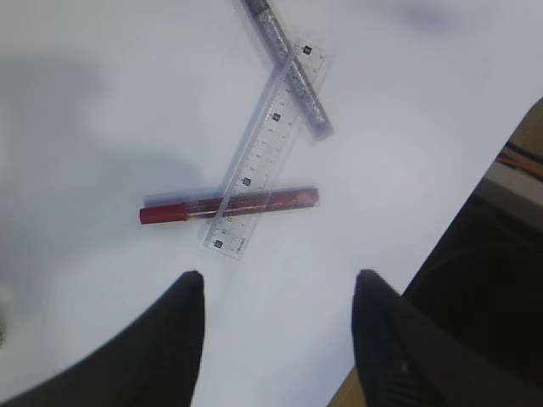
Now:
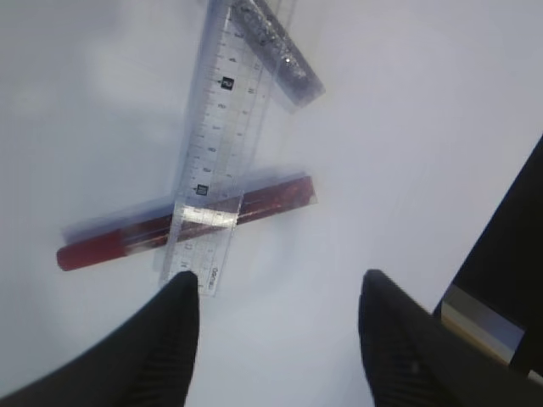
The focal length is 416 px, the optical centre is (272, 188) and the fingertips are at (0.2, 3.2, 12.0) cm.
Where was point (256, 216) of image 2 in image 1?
[278, 208]
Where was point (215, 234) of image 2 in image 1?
[249, 214]
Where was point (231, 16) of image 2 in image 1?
[285, 79]
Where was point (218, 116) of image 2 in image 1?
[267, 136]
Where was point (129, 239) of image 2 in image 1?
[190, 209]
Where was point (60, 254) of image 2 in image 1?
[141, 212]
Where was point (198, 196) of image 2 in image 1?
[243, 185]
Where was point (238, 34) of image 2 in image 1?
[288, 90]
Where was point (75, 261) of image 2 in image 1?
[151, 218]
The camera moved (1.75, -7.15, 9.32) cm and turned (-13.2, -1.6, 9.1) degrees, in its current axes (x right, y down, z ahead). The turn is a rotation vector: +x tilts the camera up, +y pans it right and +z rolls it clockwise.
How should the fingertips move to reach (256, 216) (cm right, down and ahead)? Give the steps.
Same point in image 1: (278, 208)
Lens distortion: small
Without the rotation = (278, 208) rotated by (13.2, 1.6, -9.1) degrees = (285, 110)
Shift in y = 110 - 216 = -106 px
Pixels from centre = 110 - 188 = -78 px
Depth = (focal length * move down - pixels from centre * move ahead) / shift = (416 * (-7.15) - (-78) * 9.32) / (-106) = (-2974.4 - (-726.96)) / (-106) = -2247.44 / (-106) = 21.2 cm
Right of the camera = (x - centre x) * depth / focal length = (256 - 272) * 21.2 / 416 = -0.8 cm
Down from the camera = (y - centre y) * depth / focal length = (216 - 188) * 21.2 / 416 = 1.4 cm
From the fingertips = (right, down, depth) - fingertips = (-0.8, 1.4, 21.2) - (0.2, 3.2, 12.0) = (-1.0, -1.8, 9.2) cm
Between the fingers? no
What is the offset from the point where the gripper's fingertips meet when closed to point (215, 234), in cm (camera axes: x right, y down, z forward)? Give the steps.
Same point in image 1: (249, 214)
Lens distortion: small
Without the rotation = (249, 214) rotated by (13.2, 1.6, -9.1) degrees = (257, 120)
Shift in y = 120 - 234 = -114 px
Pixels from centre = 120 - 188 = -68 px
Depth = (focal length * move down - pixels from centre * move ahead) / shift = (416 * (-7.15) - (-68) * 9.32) / (-114) = (-2974.4 - (-633.76)) / (-114) = -2340.64 / (-114) = 20.5 cm
Right of the camera = (x - centre x) * depth / focal length = (215 - 272) * 20.5 / 416 = -2.8 cm
Down from the camera = (y - centre y) * depth / focal length = (234 - 188) * 20.5 / 416 = 2.3 cm
From the fingertips = (right, down, depth) - fingertips = (-2.8, 2.3, 20.5) - (0.2, 3.2, 12.0) = (-3.0, -0.9, 8.5) cm
Between the fingers? no
